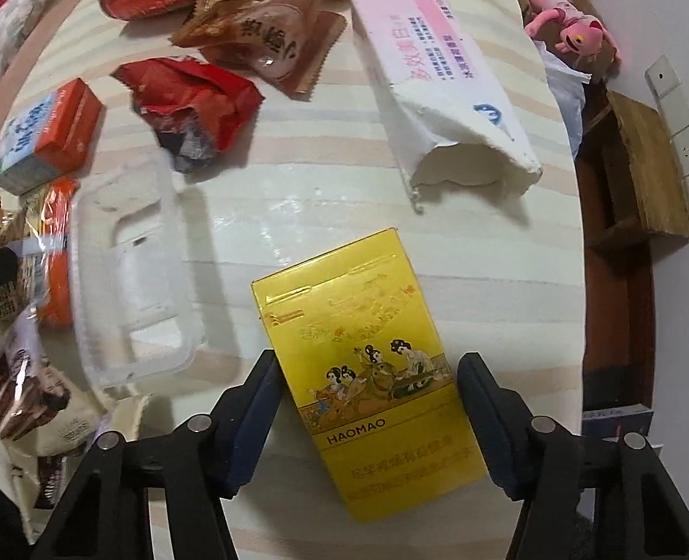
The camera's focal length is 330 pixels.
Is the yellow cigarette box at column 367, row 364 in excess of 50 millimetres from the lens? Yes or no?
Yes.
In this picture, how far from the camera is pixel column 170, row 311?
130 millimetres.
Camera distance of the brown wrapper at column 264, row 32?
122 millimetres.
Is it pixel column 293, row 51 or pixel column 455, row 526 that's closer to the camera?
Pixel column 455, row 526.
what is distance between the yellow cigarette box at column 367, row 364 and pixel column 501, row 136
90 millimetres.
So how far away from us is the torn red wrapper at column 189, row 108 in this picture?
112 millimetres.
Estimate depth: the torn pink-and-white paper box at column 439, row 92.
103 millimetres.
